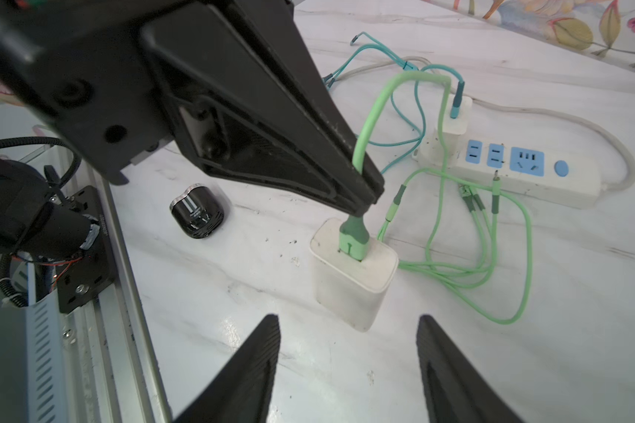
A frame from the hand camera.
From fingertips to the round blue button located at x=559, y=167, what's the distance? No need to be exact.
About 31 centimetres

